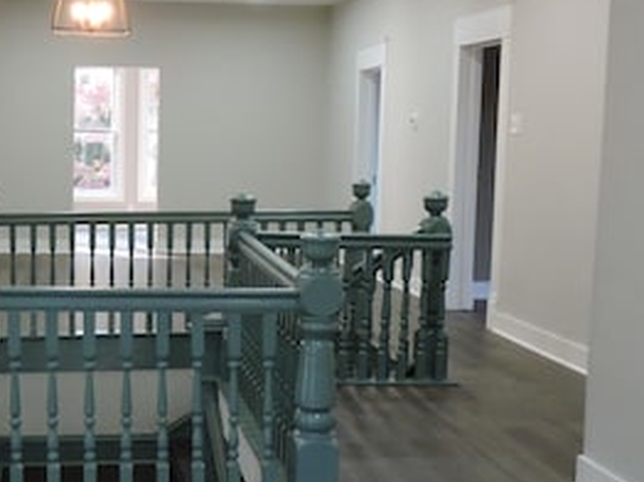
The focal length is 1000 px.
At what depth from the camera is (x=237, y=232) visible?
17.7 feet

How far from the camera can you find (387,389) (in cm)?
554

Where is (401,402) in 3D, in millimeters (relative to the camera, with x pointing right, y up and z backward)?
(398, -835, -5303)

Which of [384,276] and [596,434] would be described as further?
[384,276]

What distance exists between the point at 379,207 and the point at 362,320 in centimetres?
428

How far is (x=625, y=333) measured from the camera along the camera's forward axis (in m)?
3.76

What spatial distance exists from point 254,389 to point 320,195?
23.5 feet

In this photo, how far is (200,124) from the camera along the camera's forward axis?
37.6 ft

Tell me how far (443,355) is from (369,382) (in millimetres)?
434

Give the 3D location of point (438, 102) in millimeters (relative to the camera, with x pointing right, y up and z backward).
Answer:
(906, 1110, -8321)

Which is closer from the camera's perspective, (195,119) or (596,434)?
(596,434)

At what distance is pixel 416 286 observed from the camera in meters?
8.83

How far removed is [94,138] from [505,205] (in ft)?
25.2

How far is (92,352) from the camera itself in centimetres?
350

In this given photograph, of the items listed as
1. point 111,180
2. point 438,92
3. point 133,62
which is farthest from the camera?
point 111,180

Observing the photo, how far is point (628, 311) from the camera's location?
3739 mm

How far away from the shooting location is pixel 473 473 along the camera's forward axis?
4.21 meters

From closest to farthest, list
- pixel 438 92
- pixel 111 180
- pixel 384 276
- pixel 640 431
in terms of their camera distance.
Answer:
pixel 640 431
pixel 384 276
pixel 438 92
pixel 111 180

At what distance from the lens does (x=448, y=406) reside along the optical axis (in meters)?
5.23

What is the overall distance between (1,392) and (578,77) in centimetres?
416

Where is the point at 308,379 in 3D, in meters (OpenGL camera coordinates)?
(-0.05, -0.49, -3.57)

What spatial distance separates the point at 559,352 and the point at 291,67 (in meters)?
6.16

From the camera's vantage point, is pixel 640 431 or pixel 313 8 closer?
pixel 640 431
